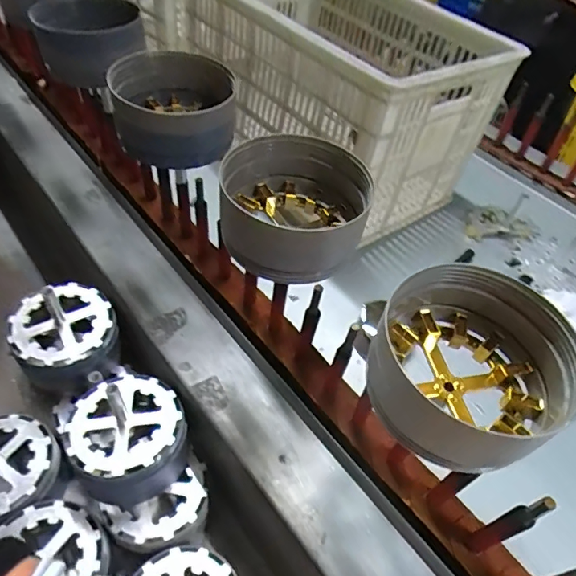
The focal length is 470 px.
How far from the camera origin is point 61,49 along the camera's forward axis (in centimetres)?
65.7

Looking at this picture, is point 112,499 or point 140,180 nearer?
point 112,499

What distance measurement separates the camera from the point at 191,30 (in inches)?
31.01

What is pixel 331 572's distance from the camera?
1.406 ft

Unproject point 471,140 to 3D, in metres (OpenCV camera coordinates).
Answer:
(0.291, -0.233, 0.740)

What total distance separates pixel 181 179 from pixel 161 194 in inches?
4.47

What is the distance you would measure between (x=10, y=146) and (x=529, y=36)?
4.826 ft

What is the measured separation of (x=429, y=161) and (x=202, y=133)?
363 millimetres

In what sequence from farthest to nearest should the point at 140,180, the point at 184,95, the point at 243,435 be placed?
the point at 140,180 → the point at 184,95 → the point at 243,435

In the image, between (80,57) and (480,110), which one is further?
(480,110)

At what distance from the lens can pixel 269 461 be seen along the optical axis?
495mm

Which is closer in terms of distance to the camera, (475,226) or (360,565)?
(360,565)

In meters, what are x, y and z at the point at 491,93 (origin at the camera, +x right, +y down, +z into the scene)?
(0.293, -0.280, 0.675)

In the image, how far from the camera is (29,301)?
0.63 m

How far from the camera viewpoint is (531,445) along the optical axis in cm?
31.4

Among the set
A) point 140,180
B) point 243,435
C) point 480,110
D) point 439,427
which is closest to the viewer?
point 439,427

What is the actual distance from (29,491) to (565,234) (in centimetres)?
88.4

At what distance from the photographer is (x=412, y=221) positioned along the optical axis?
79.0cm

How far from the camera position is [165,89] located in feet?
1.86

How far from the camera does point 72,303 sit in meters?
0.65

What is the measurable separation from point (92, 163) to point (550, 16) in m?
1.37

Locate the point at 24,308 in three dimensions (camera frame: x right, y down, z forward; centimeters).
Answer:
(-35.8, 2.8, 63.3)

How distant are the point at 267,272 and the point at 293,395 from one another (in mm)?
192
